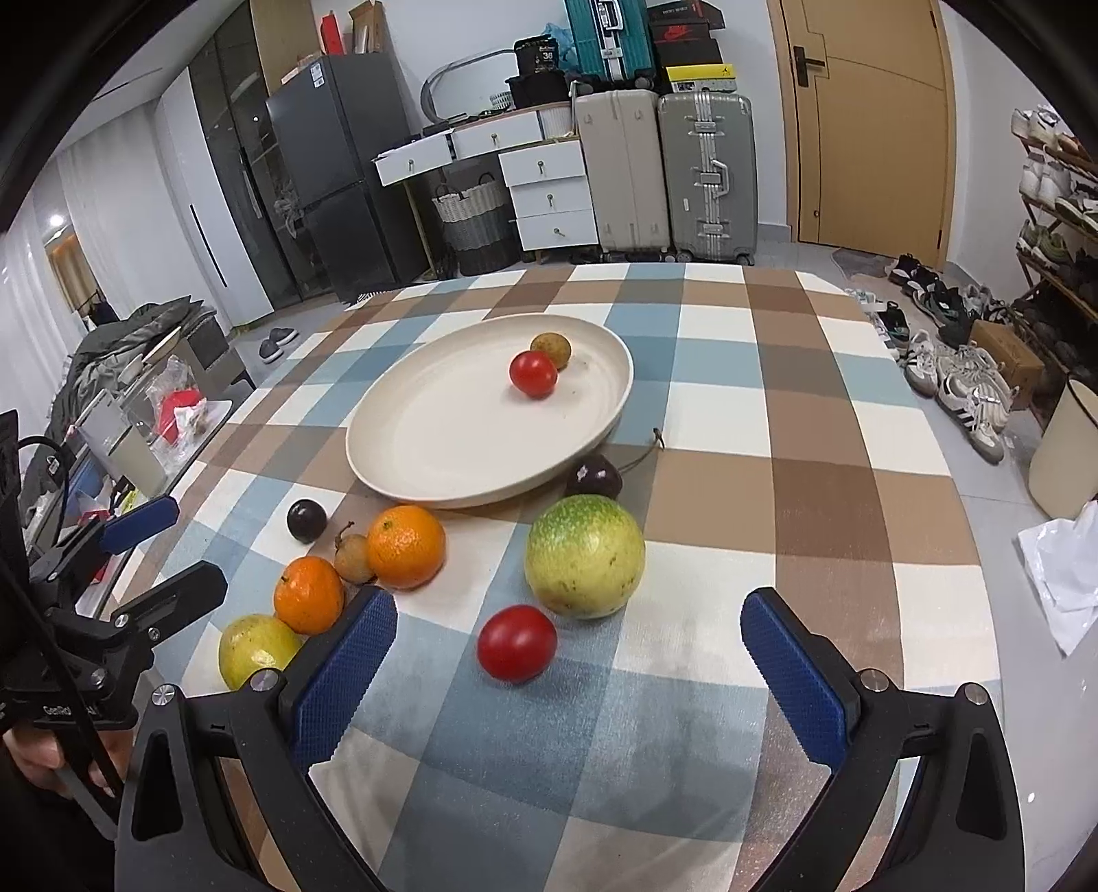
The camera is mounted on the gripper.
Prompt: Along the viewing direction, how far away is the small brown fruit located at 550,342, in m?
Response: about 0.320 metres

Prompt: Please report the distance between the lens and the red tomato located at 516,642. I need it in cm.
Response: about 16.4 centimetres

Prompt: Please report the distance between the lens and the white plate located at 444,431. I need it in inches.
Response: about 12.3 inches

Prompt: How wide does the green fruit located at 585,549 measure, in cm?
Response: about 5.0 centimetres

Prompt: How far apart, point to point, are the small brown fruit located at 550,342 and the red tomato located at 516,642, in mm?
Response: about 234 millimetres

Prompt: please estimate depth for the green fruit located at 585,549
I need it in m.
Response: about 0.165 metres

